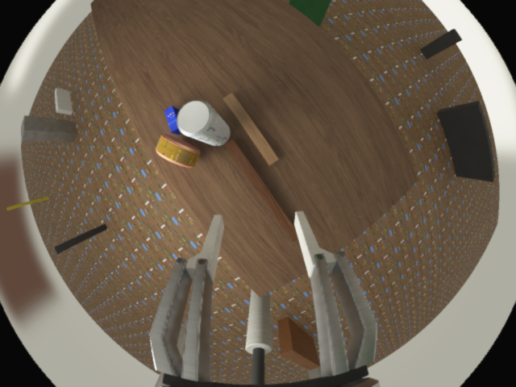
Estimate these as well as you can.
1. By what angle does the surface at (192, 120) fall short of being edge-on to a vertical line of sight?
90°
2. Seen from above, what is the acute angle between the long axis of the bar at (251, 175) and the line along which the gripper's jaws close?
57°
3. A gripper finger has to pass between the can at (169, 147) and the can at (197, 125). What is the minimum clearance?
2 cm
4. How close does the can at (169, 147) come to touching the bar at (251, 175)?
5 cm
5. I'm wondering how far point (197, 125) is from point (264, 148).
15 cm
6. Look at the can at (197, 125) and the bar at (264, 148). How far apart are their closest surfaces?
2 cm
